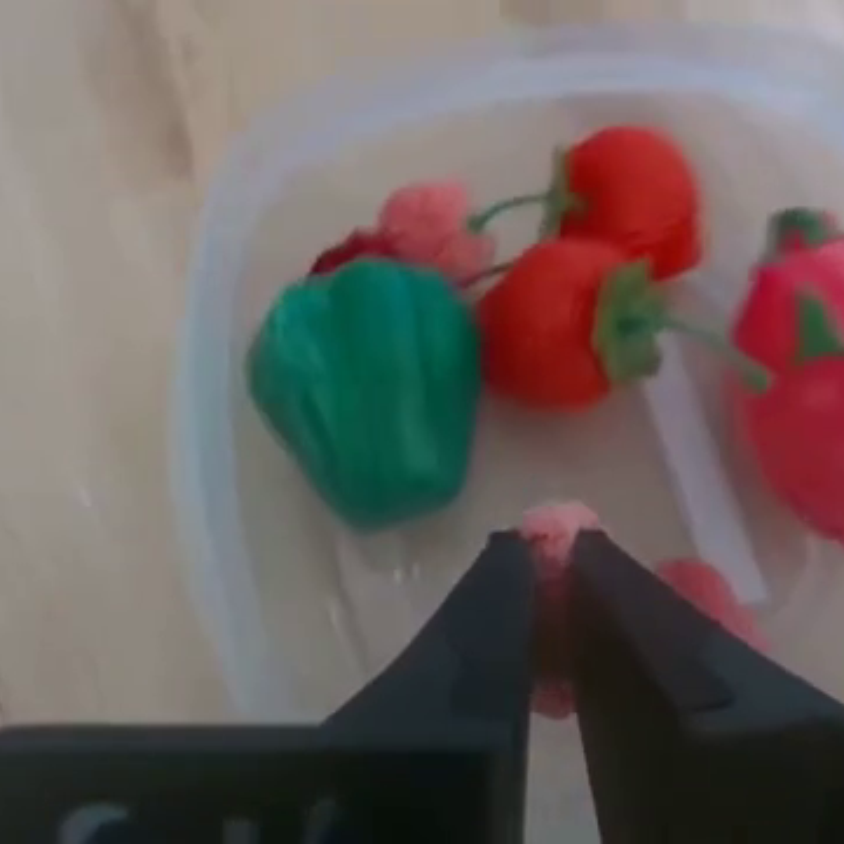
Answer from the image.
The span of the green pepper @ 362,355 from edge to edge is 4.4 cm.
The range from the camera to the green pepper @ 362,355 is 14.9 cm.
